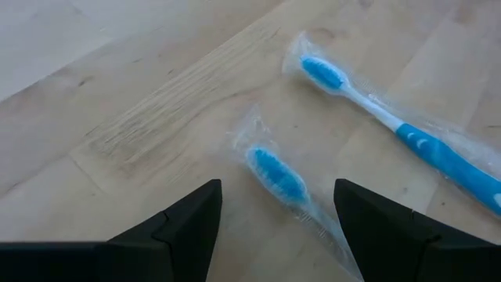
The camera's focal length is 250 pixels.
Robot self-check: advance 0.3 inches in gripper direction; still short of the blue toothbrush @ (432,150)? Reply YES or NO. YES.
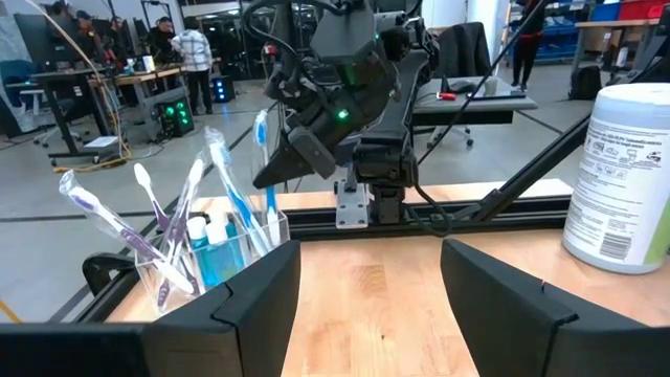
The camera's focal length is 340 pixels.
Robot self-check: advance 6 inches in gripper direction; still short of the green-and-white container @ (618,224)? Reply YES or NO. YES.
